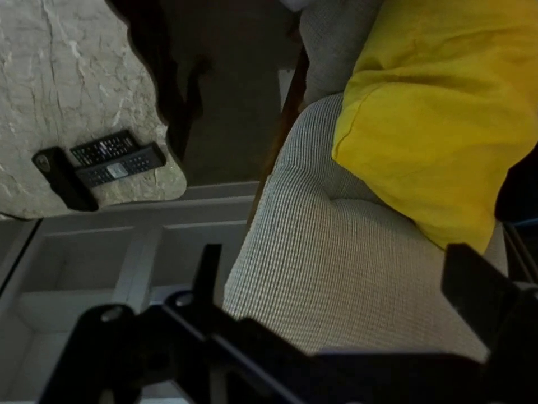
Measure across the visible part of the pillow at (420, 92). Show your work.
Real size ≈ 25.1 cm
Edge pixels: (356, 63), (535, 144)
Size in the image = sqrt((535 - 356)^2 + (144 - 63)^2) = 196 px
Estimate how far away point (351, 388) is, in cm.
7.4
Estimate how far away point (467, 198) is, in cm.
54.8
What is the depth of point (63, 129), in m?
0.729
